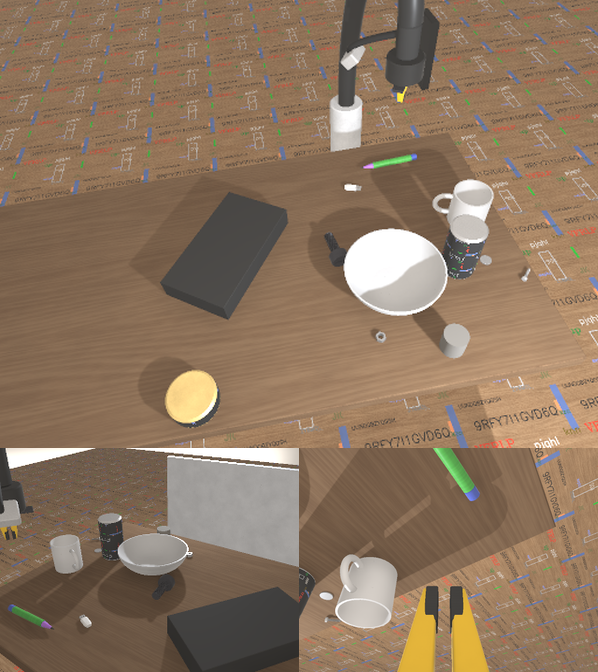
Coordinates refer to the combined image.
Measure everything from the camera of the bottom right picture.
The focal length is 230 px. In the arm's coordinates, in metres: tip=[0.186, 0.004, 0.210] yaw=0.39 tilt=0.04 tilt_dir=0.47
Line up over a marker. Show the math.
Marker: pixel (458, 472)
Spot straight below the gripper: (438, 457)
Offset right in the image ~ 0.021 m
Offset up in the image ~ -0.011 m
Image right, in the arm's axes = (cos(yaw), sin(yaw)) = (cos(0.39), sin(0.39)) = (0.925, 0.380)
Image up, in the arm's axes = (-sin(yaw), cos(yaw)) = (-0.380, 0.925)
Move = offset right * image right + offset up * image up = 0.021 * (0.925, 0.380) + (-0.011) * (-0.380, 0.925) = (0.024, -0.002) m
Goal = tip + move = (0.186, 0.004) + (0.024, -0.002) = (0.210, 0.002) m
Length of the move = sqrt(0.024**2 + (-0.002)**2) = 0.024 m
Lined up already (within 0.02 m)? 0.024 >= 0.02, so no
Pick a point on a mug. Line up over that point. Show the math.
Mug: pixel (368, 586)
Spot straight below the gripper: (438, 457)
Offset right in the image ~ -0.099 m
Offset up in the image ~ -0.152 m
Image right, in the arm's axes = (cos(yaw), sin(yaw)) = (cos(0.39), sin(0.39)) = (0.925, 0.380)
Image up, in the arm's axes = (-sin(yaw), cos(yaw)) = (-0.380, 0.925)
Move = offset right * image right + offset up * image up = -0.099 * (0.925, 0.380) + (-0.152) * (-0.380, 0.925) = (-0.034, -0.178) m
Goal = tip + move = (0.186, 0.004) + (-0.034, -0.178) = (0.152, -0.174) m
Length of the move = sqrt((-0.034)**2 + (-0.178)**2) = 0.181 m
Lined up already (within 0.02 m)? 0.181 >= 0.02, so no
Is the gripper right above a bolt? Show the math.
Bolt: pixel (333, 620)
Spot straight below the gripper: (438, 457)
Offset right in the image ~ -0.217 m
Offset up in the image ~ -0.318 m
Image right, in the arm's axes = (cos(yaw), sin(yaw)) = (cos(0.39), sin(0.39)) = (0.925, 0.380)
Image up, in the arm's axes = (-sin(yaw), cos(yaw)) = (-0.380, 0.925)
Move = offset right * image right + offset up * image up = -0.217 * (0.925, 0.380) + (-0.318) * (-0.380, 0.925) = (-0.080, -0.377) m
Goal = tip + move = (0.186, 0.004) + (-0.080, -0.377) = (0.106, -0.373) m
Length of the move = sqrt((-0.080)**2 + (-0.377)**2) = 0.385 m
Lined up (within 0.02 m)? 0.385 >= 0.02, so no
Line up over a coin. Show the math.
Coin: pixel (326, 595)
Spot straight below the gripper: (438, 457)
Offset right in the image ~ -0.208 m
Offset up in the image ~ -0.242 m
Image right, in the arm's axes = (cos(yaw), sin(yaw)) = (cos(0.39), sin(0.39)) = (0.925, 0.380)
Image up, in the arm's axes = (-sin(yaw), cos(yaw)) = (-0.380, 0.925)
Move = offset right * image right + offset up * image up = -0.208 * (0.925, 0.380) + (-0.242) * (-0.380, 0.925) = (-0.100, -0.303) m
Goal = tip + move = (0.186, 0.004) + (-0.100, -0.303) = (0.086, -0.299) m
Length of the move = sqrt((-0.100)**2 + (-0.303)**2) = 0.319 m
Lined up already (within 0.02 m)? 0.319 >= 0.02, so no
